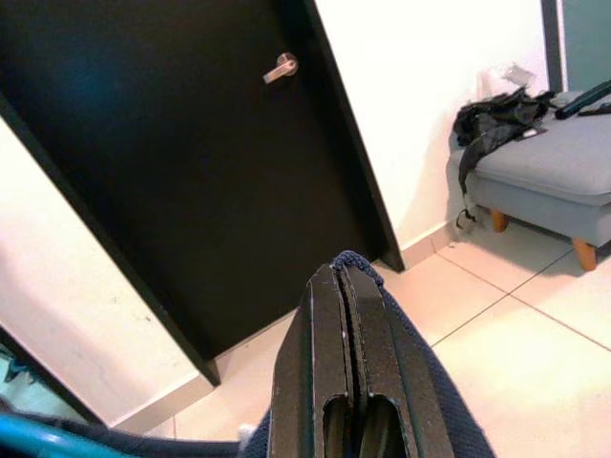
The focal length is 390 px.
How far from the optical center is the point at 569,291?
1024 mm

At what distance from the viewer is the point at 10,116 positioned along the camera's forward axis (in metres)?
0.873

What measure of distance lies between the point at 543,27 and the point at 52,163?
151.3 cm

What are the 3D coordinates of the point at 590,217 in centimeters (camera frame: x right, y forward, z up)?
(68.7, 91.8, 0.3)

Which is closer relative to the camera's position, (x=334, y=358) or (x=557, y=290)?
(x=334, y=358)

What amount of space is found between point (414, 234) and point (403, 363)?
4.279ft

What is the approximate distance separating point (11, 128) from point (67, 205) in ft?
0.667

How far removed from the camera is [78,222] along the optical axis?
3.161ft

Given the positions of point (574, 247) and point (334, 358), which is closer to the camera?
point (334, 358)

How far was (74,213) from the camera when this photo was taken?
0.955 metres

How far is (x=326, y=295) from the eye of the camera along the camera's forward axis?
90 mm

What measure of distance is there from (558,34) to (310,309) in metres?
1.584

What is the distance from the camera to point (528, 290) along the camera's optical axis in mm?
1078

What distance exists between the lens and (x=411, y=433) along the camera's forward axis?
0.063m

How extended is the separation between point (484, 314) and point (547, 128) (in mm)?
573

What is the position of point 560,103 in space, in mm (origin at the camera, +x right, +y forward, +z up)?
(795, 1188, 359)

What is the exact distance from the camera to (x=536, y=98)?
3.924ft

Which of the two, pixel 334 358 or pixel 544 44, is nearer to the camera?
pixel 334 358

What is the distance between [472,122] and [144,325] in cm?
116.0

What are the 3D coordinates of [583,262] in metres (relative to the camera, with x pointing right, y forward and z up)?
(0.768, 1.048, -0.123)

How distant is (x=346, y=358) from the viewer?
0.237 feet
